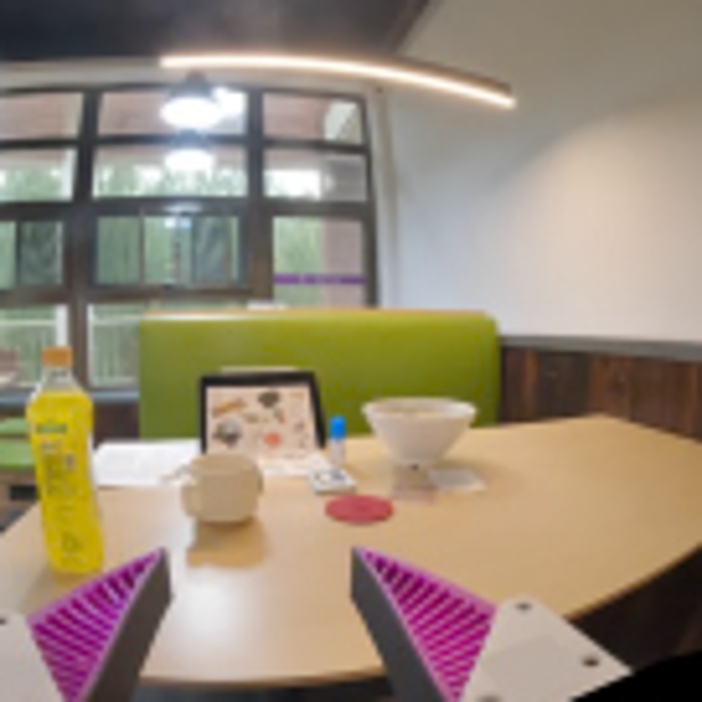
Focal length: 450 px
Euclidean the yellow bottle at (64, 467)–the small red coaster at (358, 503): 379 millimetres
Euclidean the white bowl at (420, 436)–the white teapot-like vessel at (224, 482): 347 millimetres
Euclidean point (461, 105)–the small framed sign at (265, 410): 2233 millimetres
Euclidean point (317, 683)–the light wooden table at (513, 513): 376 millimetres
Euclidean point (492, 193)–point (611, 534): 1984 millimetres
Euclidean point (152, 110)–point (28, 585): 3675 millimetres
